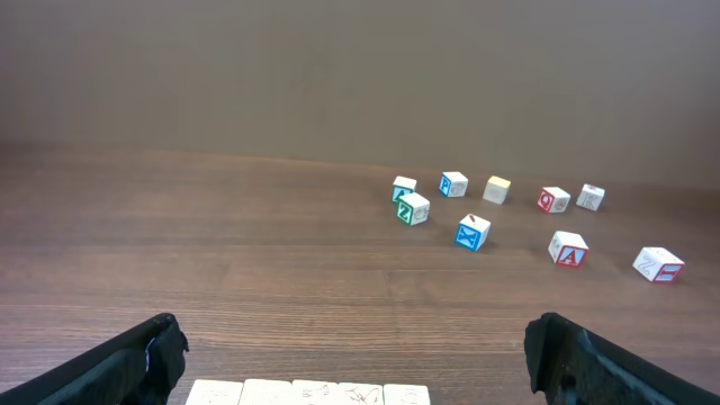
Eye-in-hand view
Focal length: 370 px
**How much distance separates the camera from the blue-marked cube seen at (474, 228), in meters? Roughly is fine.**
Around 0.43 m

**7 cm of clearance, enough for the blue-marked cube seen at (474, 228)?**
Yes

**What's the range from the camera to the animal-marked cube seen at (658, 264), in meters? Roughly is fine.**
Around 0.42 m

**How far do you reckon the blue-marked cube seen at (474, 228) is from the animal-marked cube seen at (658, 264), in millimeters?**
Around 215 mm

